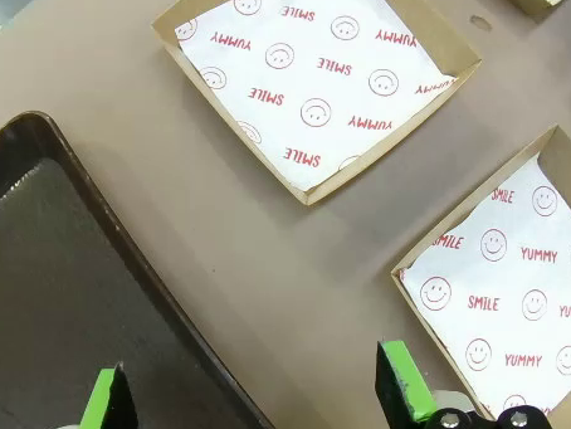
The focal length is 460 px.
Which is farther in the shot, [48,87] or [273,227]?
[48,87]

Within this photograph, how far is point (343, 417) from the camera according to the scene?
229mm

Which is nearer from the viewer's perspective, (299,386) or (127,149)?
(299,386)

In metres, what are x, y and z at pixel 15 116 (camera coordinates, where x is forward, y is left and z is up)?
(0.244, 0.167, 0.062)

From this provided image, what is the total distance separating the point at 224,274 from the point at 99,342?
0.272 feet

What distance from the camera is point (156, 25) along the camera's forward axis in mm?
256

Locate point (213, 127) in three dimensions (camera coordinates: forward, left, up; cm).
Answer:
(25.9, 4.2, 5.1)

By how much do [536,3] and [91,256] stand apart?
0.32 m

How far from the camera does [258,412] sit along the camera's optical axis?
209mm

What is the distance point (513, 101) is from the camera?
0.833 ft

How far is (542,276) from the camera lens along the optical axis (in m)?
0.24

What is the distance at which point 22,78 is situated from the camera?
10.81 inches

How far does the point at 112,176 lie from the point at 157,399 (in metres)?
0.13

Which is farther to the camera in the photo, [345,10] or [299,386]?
[345,10]

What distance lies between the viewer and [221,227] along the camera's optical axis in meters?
0.25

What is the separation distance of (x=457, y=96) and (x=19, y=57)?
0.985ft

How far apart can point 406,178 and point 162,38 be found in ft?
0.55

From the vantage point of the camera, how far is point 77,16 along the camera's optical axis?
28.0cm

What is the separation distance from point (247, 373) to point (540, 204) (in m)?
0.19

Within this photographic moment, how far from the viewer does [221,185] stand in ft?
0.83

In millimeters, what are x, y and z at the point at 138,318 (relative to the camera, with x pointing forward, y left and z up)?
(239, 81, -58)
